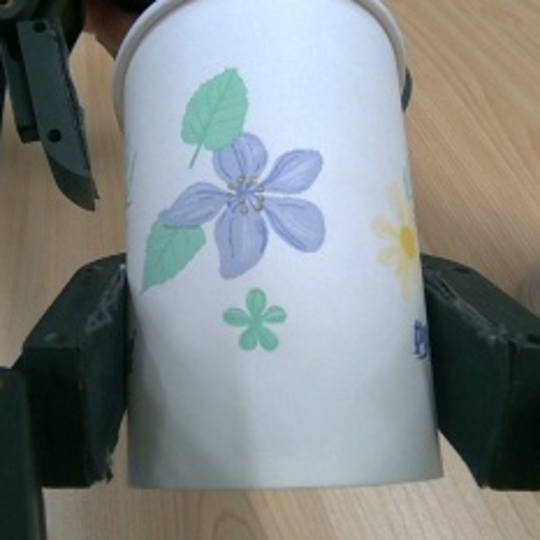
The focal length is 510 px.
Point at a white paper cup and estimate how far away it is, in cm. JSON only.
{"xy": [279, 383], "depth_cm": 7.0}
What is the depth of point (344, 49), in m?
0.085
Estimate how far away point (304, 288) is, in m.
0.073
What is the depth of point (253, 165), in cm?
7.8
